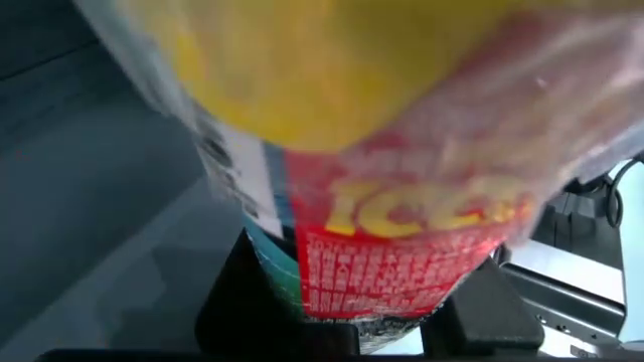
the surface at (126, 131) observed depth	27.3 centimetres.
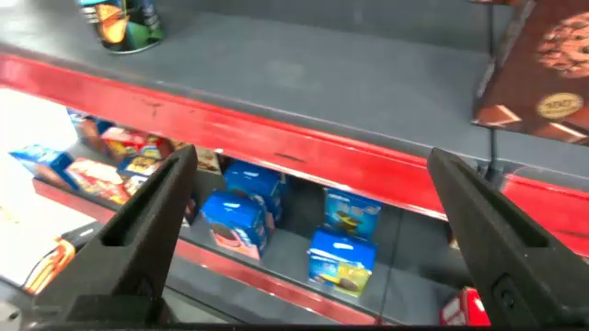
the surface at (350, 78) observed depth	24.7 centimetres.
